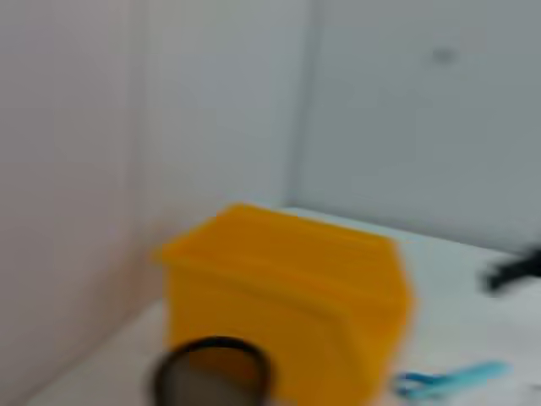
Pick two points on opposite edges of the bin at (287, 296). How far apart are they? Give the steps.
Real span: about 21.5 cm
Edge pixels: (164, 279), (401, 335)
Span in the image = sqrt((401 - 164)^2 + (335 - 279)^2) = 244 px
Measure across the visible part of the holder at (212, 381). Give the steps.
Real span: about 7.6 cm
Edge pixels: (155, 371), (270, 371)
Span in the image = 270 - 155 = 115 px
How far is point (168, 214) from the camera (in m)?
0.568
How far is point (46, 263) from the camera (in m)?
0.430
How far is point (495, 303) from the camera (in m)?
0.618
